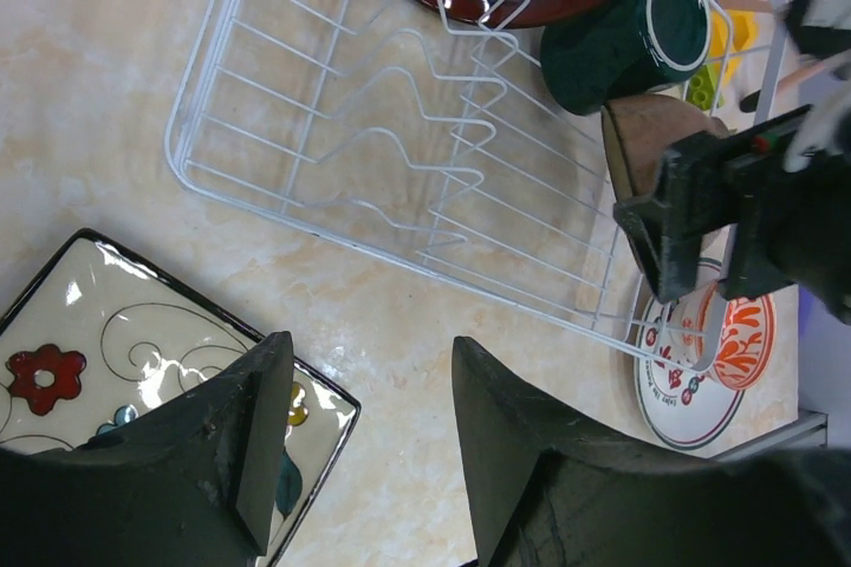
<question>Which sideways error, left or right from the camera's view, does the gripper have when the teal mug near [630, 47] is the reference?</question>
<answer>left</answer>
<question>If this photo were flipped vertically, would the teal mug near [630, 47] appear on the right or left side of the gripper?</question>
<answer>right</answer>
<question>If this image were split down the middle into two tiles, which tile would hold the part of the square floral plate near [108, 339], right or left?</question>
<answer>left</answer>
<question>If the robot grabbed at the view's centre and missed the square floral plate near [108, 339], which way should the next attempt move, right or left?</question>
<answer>left</answer>
